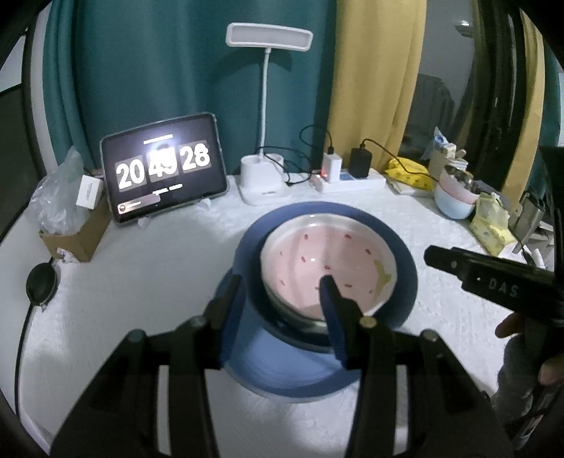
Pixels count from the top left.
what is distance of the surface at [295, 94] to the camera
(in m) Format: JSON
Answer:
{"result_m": 0.412}
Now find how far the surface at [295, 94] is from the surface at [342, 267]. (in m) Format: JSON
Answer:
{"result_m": 0.384}
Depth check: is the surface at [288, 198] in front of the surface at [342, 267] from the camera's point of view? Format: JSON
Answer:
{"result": false}
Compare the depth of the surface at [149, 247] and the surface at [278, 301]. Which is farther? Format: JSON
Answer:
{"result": "surface at [149, 247]"}
